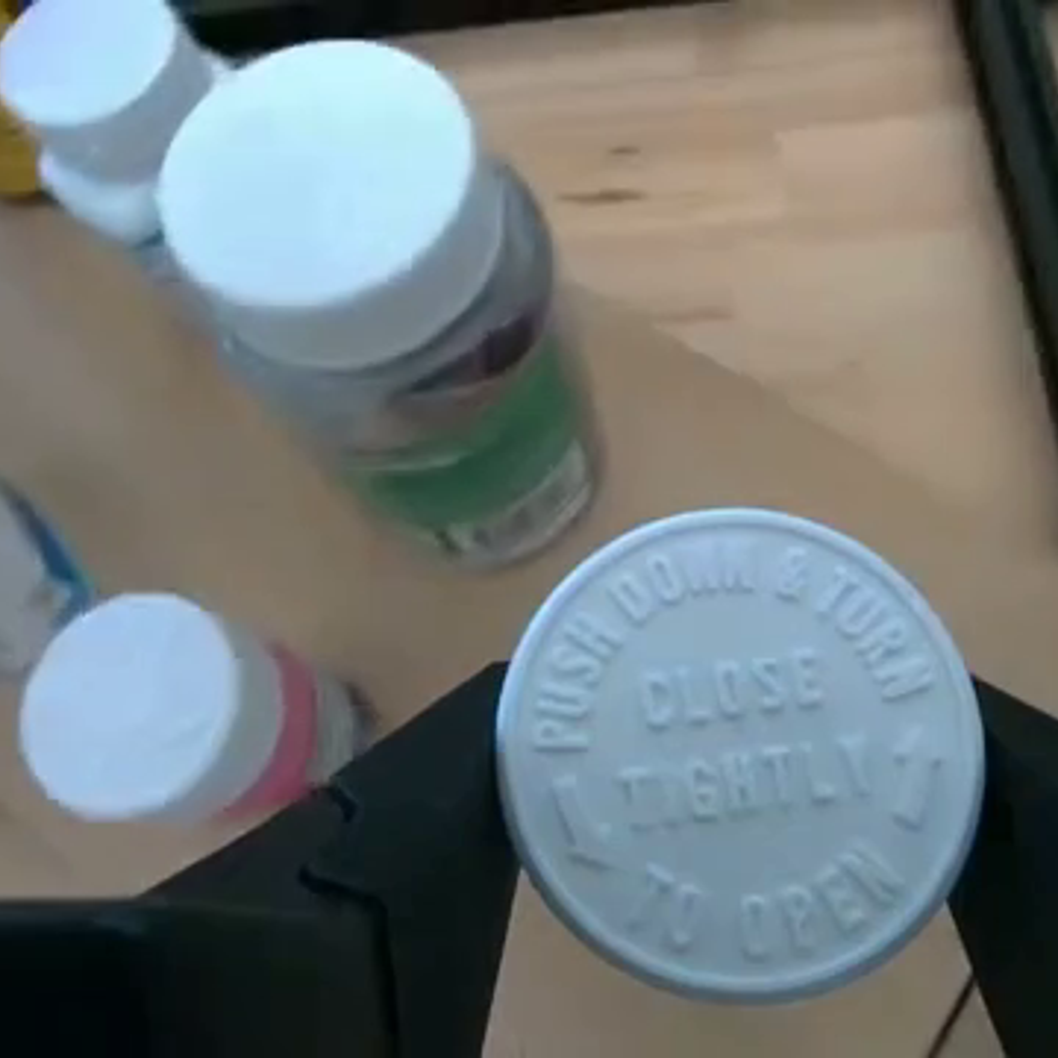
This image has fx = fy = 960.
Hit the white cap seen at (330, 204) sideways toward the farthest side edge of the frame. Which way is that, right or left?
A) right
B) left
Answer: A
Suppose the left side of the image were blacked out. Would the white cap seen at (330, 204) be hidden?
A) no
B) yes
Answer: B
